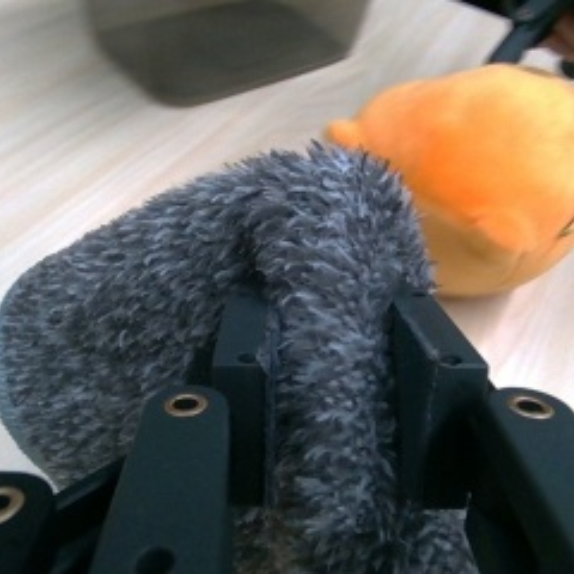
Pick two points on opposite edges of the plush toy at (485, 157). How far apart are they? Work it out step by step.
True size ≈ 10.3 cm
Opposite edges: (430, 80), (557, 260)
Size in the image = √((557 − 430)² + (260 − 80)²) = 220 px
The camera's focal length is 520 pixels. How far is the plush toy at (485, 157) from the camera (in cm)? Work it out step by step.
Distance = focal length × true size ÷ size in the image = 520 × 10.3 ÷ 220 = 24.3 cm
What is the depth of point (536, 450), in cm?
6.3
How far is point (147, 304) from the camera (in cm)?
11.6
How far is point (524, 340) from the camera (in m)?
0.279
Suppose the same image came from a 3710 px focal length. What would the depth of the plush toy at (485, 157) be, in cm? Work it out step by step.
Distance = focal length × true size ÷ size in the image = 3710 × 10.3 ÷ 220 = 173.7 cm
